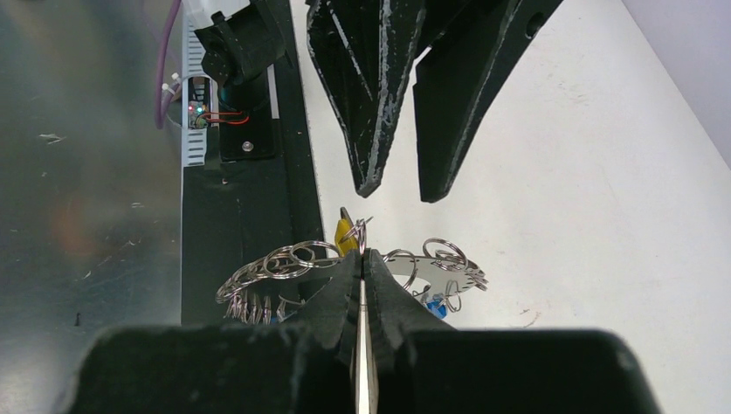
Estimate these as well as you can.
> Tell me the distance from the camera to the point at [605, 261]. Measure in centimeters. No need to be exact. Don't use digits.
Fifty-two centimetres
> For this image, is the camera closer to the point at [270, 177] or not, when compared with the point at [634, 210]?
Yes
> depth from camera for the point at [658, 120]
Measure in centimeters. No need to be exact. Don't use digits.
Sixty-five centimetres
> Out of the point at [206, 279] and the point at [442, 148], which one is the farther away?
The point at [206, 279]
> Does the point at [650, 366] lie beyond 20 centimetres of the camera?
Yes
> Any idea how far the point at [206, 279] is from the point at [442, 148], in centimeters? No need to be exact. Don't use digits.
Thirty-five centimetres
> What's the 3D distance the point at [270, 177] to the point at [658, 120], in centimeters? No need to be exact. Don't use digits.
Sixty-seven centimetres
